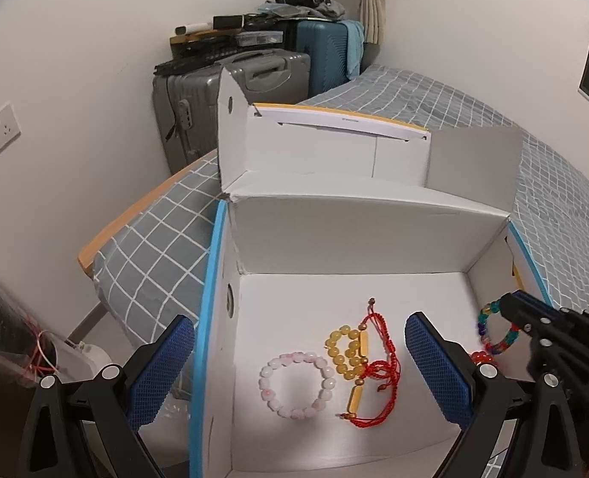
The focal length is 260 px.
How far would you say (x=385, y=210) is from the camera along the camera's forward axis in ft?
0.785

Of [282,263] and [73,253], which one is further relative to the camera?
[73,253]

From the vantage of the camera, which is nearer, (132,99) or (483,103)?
(132,99)

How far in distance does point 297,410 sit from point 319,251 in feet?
0.548

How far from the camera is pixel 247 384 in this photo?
0.226 meters

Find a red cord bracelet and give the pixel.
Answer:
(380, 371)

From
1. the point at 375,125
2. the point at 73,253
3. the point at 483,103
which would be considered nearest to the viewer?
the point at 375,125

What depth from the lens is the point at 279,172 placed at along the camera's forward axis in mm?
438

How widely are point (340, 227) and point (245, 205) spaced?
0.095m

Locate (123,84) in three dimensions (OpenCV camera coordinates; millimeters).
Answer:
(-467, -425, 506)

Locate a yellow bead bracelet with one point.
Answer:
[345, 352]

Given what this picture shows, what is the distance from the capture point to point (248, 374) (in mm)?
233

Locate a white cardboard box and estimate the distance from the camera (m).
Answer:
[343, 239], 0.268 m

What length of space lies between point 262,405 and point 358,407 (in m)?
0.095

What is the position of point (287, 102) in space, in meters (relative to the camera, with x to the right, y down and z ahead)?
(-0.023, -0.428, 0.742)

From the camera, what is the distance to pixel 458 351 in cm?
7.4

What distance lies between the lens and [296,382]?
230 millimetres

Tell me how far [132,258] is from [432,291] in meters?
0.409

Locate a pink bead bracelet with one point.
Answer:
[296,382]

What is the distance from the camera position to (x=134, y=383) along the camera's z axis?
6.1 centimetres

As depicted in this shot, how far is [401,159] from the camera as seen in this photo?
44.6 cm
